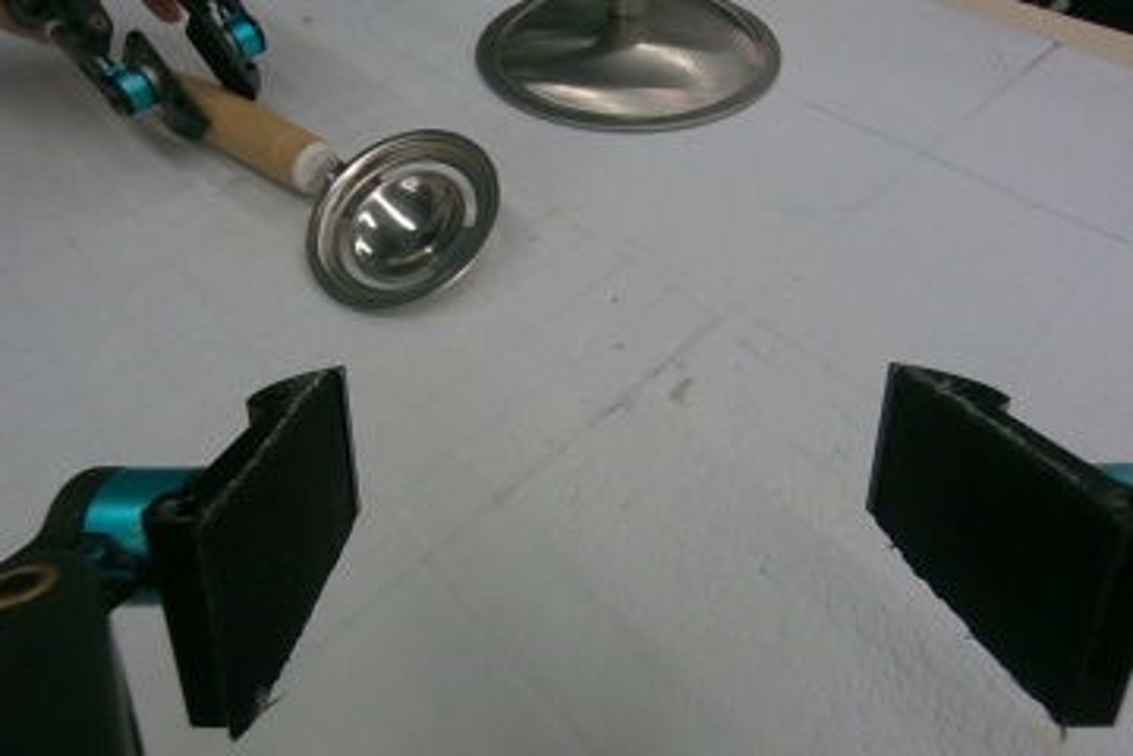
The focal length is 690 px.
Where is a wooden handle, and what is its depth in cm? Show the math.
Pixel: (250, 133)
Edges: (237, 156), (261, 108)
Apparent span = √((261 - 237)² + (156 - 108)²) = 54 px
Real span ≈ 2.1 cm
Distance = focal length · real span / apparent span = 690 · 2.1 / 54 = 26.8 cm
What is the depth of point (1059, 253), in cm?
23.2
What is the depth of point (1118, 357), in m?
0.202
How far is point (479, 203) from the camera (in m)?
0.240
